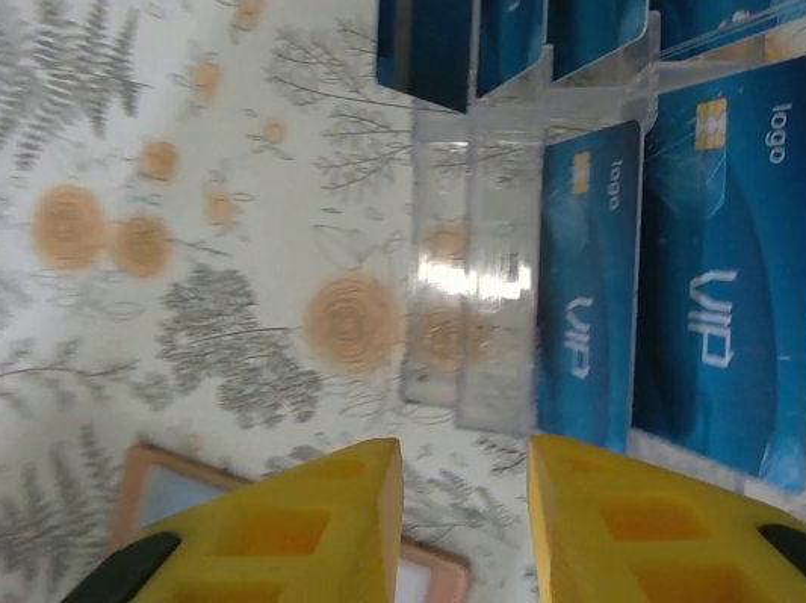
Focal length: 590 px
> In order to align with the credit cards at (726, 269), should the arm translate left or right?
right
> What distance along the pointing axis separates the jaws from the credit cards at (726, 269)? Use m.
0.044 metres
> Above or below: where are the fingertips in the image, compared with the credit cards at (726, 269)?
below
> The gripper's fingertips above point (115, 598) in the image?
yes
